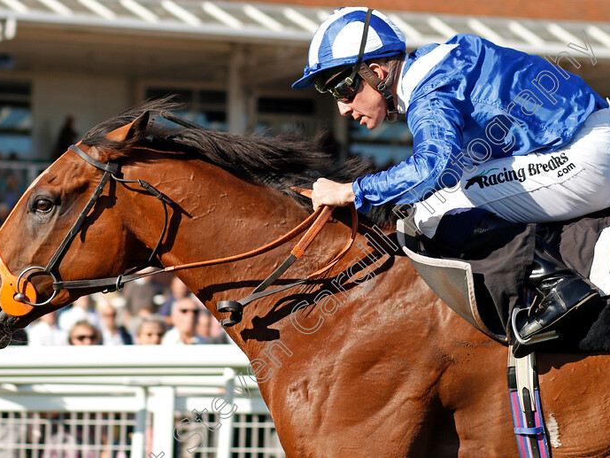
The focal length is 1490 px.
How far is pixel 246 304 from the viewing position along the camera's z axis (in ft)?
16.4

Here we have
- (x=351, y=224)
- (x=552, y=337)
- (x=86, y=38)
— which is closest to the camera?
(x=552, y=337)

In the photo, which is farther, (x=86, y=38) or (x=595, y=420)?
(x=86, y=38)

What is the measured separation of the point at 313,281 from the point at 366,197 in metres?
0.51

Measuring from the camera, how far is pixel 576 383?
14.5ft

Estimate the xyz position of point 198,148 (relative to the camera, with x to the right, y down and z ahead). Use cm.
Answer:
(-38, -29, 531)

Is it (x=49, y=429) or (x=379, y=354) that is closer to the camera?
(x=379, y=354)

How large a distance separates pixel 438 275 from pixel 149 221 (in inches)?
44.2

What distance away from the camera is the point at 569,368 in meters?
4.45

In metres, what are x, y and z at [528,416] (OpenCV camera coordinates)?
(0.66, 0.55, 4.37)

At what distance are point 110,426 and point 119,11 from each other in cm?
1259

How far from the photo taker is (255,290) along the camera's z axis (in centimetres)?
503

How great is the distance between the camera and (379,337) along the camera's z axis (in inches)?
185

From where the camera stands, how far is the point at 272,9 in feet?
66.0

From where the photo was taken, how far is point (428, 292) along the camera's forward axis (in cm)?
479

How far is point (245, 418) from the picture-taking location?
719 centimetres

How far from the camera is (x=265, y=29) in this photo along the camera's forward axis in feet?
64.4

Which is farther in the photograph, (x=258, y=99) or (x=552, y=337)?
(x=258, y=99)

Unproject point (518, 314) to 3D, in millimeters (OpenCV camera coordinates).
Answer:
(641, 258, 4469)

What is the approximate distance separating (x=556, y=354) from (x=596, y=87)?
20.9 m

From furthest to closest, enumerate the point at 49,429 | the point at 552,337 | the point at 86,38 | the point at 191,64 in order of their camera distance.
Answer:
the point at 191,64 → the point at 86,38 → the point at 49,429 → the point at 552,337

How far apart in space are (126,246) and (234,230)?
0.38 metres

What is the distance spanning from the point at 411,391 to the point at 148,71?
22.1m
